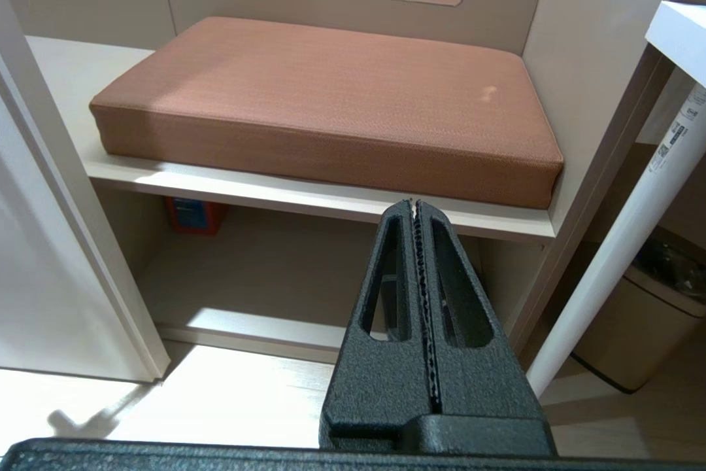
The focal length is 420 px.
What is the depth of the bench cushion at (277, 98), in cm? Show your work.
Physical span ≈ 66.6 cm
Endpoints: (117, 78), (552, 133)
Span in the image = √((552 − 117)² + (133 − 78)²) = 438 px
Depth = focal length × physical span / span in the image = 420 × 66.6 / 438 = 63.9 cm
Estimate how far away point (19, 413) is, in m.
0.77
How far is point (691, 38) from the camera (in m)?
0.35
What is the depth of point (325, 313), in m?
0.90
